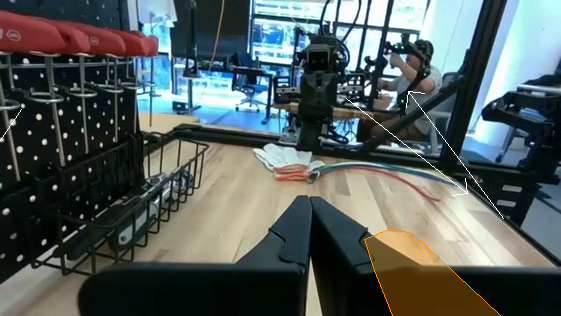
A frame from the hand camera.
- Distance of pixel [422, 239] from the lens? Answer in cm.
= 38.1
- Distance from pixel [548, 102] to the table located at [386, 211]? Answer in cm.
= 58.7
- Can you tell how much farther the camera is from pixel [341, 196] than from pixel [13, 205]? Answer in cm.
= 21.3
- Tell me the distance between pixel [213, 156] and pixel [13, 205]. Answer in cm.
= 33.2
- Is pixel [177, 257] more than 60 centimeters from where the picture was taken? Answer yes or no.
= No
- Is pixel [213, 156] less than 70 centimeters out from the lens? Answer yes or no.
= Yes
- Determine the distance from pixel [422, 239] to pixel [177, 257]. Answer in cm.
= 31.2
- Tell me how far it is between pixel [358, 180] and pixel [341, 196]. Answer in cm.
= 7.6
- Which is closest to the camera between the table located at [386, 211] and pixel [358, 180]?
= table located at [386, 211]
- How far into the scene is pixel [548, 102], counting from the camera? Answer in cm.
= 68.4
